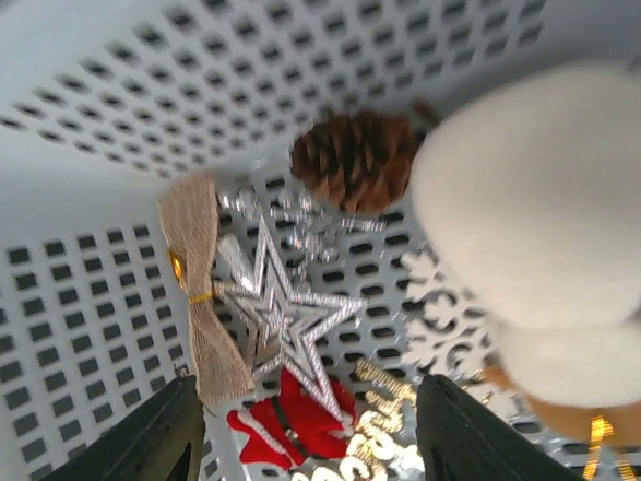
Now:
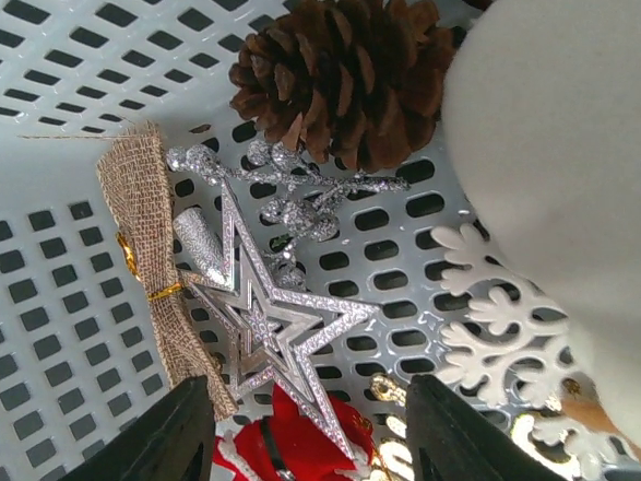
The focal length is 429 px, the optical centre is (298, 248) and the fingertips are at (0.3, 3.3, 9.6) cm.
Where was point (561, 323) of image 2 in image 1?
[483, 318]
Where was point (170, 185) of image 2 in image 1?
[218, 218]
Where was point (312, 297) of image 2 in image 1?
[320, 298]
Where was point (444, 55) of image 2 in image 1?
[412, 149]
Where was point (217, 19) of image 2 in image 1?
[274, 114]
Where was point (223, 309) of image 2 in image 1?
[247, 311]
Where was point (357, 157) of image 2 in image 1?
[356, 207]
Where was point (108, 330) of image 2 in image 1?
[154, 325]
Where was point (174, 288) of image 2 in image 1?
[208, 295]
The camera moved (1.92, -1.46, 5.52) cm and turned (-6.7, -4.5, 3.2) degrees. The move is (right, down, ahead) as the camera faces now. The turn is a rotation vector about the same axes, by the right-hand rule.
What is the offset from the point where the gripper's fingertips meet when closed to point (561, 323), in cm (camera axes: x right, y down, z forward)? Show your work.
Match in image 1: (483, 318)
Lens distortion: small
Without the rotation = (483, 318) rotated by (6.7, 4.5, -3.2) degrees = (525, 257)
Shift in y = 257 - 323 = -66 px
Pixels from centre = 257 - 248 = 9 px
Depth = (focal length * move down - pixels from centre * move ahead) / shift = (429 * (-1.46) - 9 * 5.52) / (-66) = (-626.34 - 49.68) / (-66) = -676.02 / (-66) = 10.2 cm
Right of the camera = (x - centre x) * depth / focal length = (561 - 298) * 10.2 / 429 = 6.3 cm
Down from the camera = (y - centre y) * depth / focal length = (323 - 248) * 10.2 / 429 = 1.8 cm
From the fingertips = (right, down, depth) - fingertips = (6.3, 1.8, 10.2) - (0.3, 3.3, 9.6) = (6.0, -1.5, 0.6) cm
Between the fingers? no
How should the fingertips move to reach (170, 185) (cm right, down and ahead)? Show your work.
Match in image 1: (218, 218)
Lens distortion: small
Without the rotation = (218, 218) rotated by (6.7, 4.5, -3.2) degrees = (249, 171)
Shift in x = 249 - 170 = 79 px
Pixels from centre = 249 - 298 = -49 px
Depth = (focal length * move right - pixels from centre * move ahead) / shift = (429 * 1.92 - (-49) * 5.52) / 79 = (823.68 - (-270.48)) / 79 = 1094.16 / 79 = 13.9 cm
Right of the camera = (x - centre x) * depth / focal length = (170 - 298) * 13.9 / 429 = -4.1 cm
Down from the camera = (y - centre y) * depth / focal length = (185 - 248) * 13.9 / 429 = -2.0 cm
From the fingertips = (right, down, depth) - fingertips = (-4.1, -2.0, 13.9) - (0.3, 3.3, 9.6) = (-4.4, -5.3, 4.3) cm
Between the fingers? no
